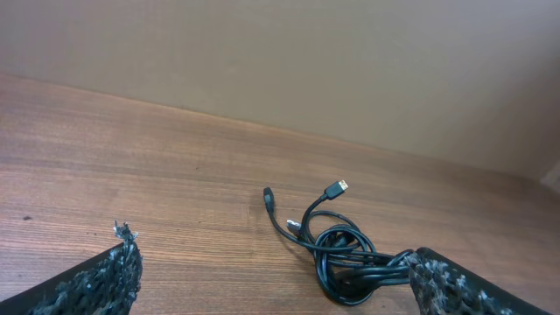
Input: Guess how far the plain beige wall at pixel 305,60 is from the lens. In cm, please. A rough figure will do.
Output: 58 cm
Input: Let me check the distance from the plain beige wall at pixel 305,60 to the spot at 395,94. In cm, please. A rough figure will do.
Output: 23 cm
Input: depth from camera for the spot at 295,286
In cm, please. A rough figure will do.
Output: 30 cm
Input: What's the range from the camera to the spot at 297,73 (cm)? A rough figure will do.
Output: 59 cm
